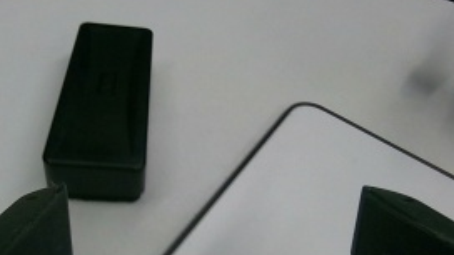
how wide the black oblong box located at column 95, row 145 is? 1.9 inches.
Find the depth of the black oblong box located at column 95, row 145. 7.1 inches.
